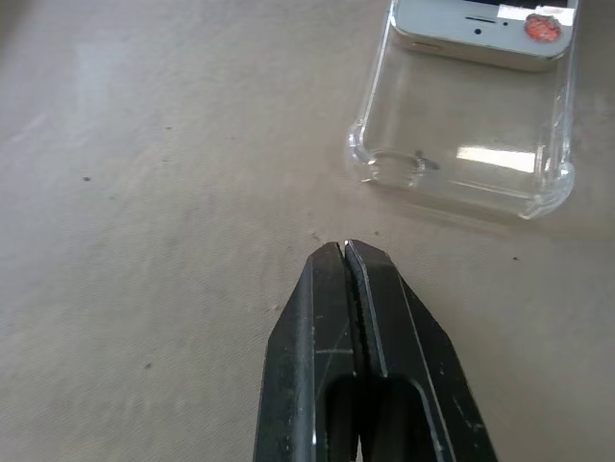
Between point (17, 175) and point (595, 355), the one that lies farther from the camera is point (17, 175).
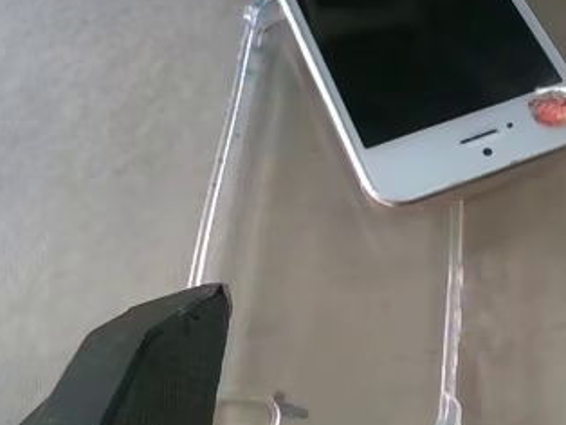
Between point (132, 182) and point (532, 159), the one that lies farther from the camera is point (132, 182).
